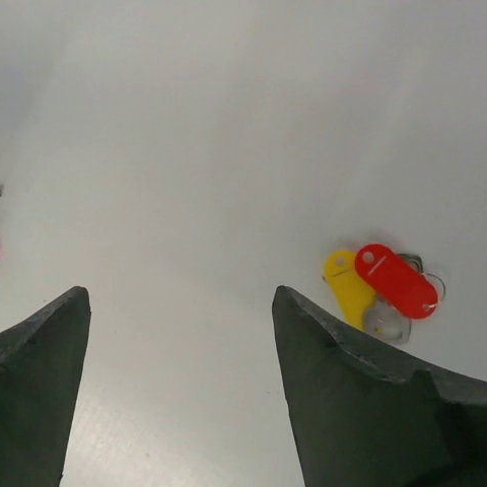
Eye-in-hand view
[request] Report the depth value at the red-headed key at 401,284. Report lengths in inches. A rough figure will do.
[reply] about 9 in
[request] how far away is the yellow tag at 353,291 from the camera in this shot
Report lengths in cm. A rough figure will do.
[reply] about 24 cm
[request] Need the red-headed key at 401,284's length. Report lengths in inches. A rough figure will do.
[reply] about 2 in
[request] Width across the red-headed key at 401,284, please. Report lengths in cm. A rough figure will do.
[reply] about 2 cm
